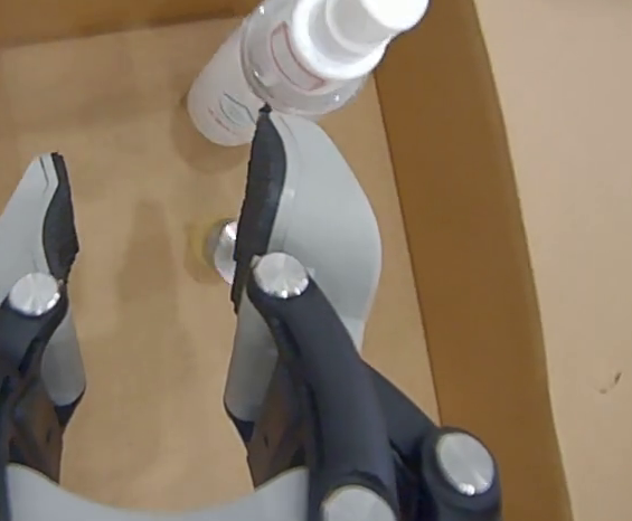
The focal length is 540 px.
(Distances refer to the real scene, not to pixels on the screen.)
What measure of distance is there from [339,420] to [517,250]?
0.572ft

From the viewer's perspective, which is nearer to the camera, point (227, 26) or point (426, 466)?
point (426, 466)

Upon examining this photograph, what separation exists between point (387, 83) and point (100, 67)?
138 mm

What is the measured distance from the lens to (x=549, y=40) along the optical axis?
0.809 ft

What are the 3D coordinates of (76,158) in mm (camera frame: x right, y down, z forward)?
(-104, -43, 217)

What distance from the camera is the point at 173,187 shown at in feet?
0.77

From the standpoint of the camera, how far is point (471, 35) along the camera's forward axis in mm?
215

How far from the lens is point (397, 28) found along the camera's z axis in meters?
0.12

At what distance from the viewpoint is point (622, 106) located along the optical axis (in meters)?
0.30

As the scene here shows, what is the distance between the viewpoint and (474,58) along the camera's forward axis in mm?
218

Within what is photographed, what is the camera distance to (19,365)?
74mm

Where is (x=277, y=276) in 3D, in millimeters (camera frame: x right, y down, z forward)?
(-7, 3, 92)

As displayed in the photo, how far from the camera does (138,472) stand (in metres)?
0.24

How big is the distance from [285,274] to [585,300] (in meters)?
0.20

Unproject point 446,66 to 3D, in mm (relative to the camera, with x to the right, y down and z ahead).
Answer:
(55, -81, 231)

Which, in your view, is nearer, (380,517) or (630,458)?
(380,517)

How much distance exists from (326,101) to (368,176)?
0.393ft

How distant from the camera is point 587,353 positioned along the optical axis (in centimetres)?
25.7

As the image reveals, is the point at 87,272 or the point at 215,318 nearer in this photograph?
the point at 87,272

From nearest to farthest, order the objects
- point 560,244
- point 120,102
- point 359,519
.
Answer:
point 359,519, point 120,102, point 560,244

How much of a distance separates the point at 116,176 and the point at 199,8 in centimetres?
8.5

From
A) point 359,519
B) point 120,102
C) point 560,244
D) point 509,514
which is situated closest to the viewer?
point 359,519

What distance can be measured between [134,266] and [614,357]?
8.47 inches
